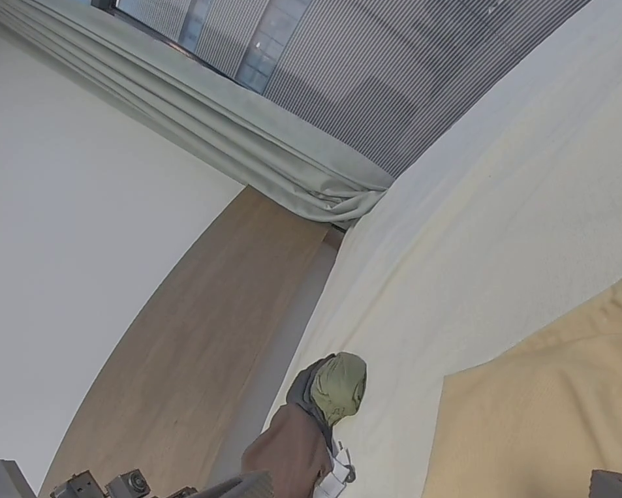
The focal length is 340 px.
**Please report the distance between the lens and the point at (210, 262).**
The depth is 1214 mm.

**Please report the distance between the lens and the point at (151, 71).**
The depth is 1305 mm.

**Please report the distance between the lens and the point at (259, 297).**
The depth is 1190 mm.

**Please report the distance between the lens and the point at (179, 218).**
The depth is 1309 mm.

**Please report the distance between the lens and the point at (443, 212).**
The depth is 576 mm.

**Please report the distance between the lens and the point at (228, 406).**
The depth is 947 mm.

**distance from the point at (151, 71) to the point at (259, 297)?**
The distance is about 986 mm.

